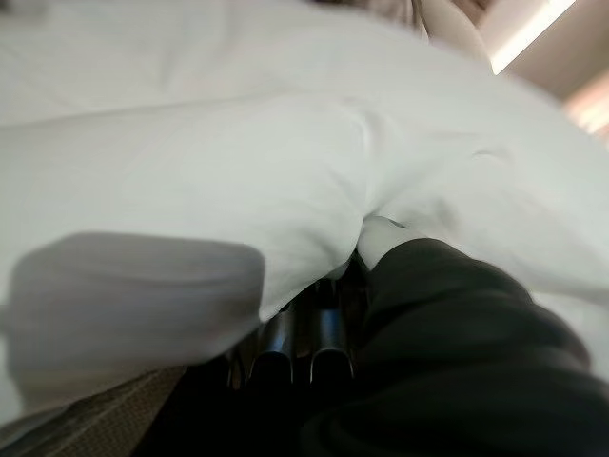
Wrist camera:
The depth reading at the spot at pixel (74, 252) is 3.6 inches.
